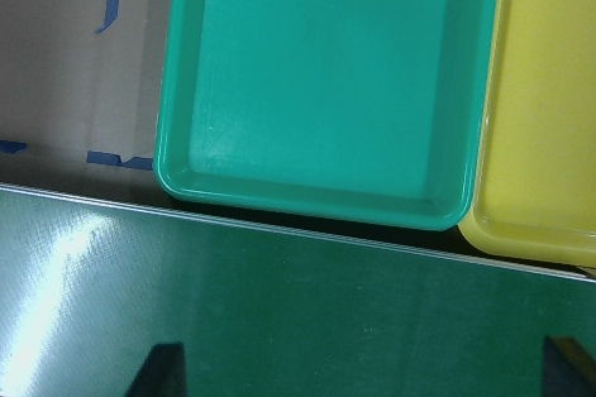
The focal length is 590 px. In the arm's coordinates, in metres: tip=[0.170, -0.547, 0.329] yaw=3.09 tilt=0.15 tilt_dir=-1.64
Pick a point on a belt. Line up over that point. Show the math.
Belt: at (61, 262)
Spot straight below the gripper: (334, 235)
Gap right in the image: about -0.196 m
Gap up in the image: about -0.014 m
Image right, in the arm's axes = (cos(yaw), sin(yaw)) = (cos(3.09), sin(3.09)) = (-0.999, 0.052)
Image up, in the arm's axes = (-sin(yaw), cos(yaw)) = (-0.052, -0.999)
Move = gap right * image right + gap up * image up = -0.196 * (-0.999, 0.052) + (-0.014) * (-0.052, -0.999) = (0.197, 0.004) m
New position = tip + move = (0.170, -0.547) + (0.197, 0.004) = (0.367, -0.543) m
Length of the move = sqrt(0.197^2 + 0.004^2) = 0.197 m
Lined up before moving (within 0.02 m)? 0.197 >= 0.02, so no
